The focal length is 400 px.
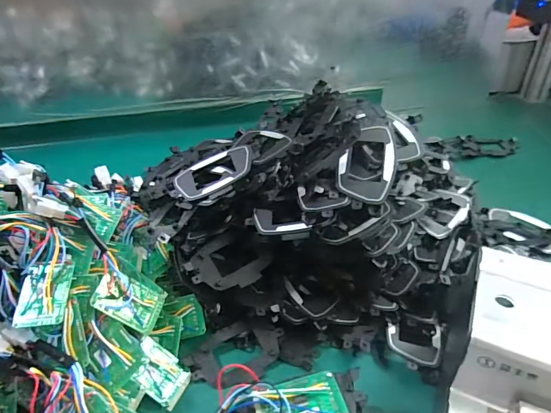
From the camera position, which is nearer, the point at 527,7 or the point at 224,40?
the point at 527,7

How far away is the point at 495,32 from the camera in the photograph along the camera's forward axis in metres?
1.056

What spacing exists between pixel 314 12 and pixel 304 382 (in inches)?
56.94

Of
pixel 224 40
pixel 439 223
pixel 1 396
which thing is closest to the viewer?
pixel 1 396

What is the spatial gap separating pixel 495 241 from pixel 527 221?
0.314ft

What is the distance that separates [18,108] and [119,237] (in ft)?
2.825

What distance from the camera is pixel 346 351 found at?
48.4 cm

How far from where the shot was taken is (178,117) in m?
0.902

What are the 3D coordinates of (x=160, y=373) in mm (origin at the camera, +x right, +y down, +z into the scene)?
(-127, 184, 438)

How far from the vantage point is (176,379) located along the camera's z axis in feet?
1.453

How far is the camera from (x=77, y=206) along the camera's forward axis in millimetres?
441

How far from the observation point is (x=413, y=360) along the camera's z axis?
45.6cm

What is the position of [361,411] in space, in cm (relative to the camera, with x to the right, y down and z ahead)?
(8.4, 20.4, 41.7)

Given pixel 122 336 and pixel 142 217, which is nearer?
pixel 122 336

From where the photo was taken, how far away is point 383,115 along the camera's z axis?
0.523 metres

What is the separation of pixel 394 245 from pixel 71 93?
41.99 inches

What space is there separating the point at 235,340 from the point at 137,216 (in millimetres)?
208

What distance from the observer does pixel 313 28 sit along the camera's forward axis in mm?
1558

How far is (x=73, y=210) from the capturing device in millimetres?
436

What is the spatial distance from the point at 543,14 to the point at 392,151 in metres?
0.768

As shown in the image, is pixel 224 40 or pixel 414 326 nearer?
pixel 414 326

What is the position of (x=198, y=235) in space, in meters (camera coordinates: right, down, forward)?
(-0.100, 0.036, 0.509)

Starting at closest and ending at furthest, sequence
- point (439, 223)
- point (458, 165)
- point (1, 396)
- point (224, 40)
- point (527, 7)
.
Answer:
point (1, 396) → point (439, 223) → point (458, 165) → point (527, 7) → point (224, 40)
